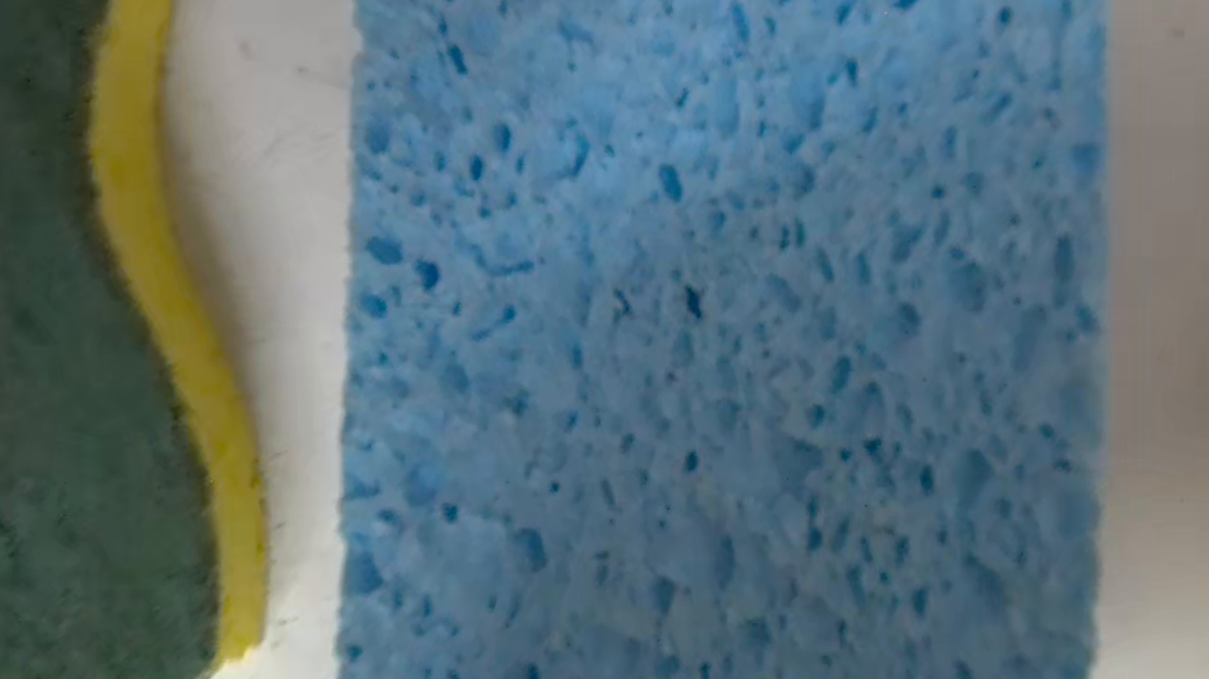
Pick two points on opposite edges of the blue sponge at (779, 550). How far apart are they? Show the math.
Actual size ≈ 7.1 cm
Edges: (345, 539), (1096, 559)
Size in pixels = √((1096 - 345)² + (559 - 539)²) = 751 px
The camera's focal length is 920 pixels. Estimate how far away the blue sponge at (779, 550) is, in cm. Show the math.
Depth = focal length · actual size / size in pixels = 920 · 7.1 / 751 = 8.7 cm
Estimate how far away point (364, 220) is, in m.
0.089
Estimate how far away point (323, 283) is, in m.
0.158
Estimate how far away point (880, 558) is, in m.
0.086
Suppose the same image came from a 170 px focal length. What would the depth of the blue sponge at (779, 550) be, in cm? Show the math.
Depth = focal length · actual size / size in pixels = 170 · 7.1 / 751 = 1.6 cm
